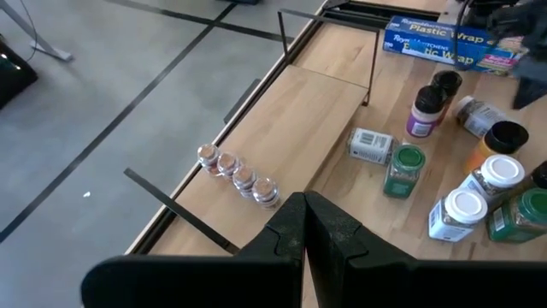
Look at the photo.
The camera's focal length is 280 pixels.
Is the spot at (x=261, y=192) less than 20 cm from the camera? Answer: no
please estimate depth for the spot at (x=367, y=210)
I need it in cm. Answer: approx. 48.3 cm
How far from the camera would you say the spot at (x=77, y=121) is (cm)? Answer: approx. 215.5 cm
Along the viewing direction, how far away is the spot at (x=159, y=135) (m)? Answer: approx. 1.879 m
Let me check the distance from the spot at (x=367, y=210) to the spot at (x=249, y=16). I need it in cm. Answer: approx. 241.3 cm
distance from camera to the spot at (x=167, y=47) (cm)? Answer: approx. 244.7 cm
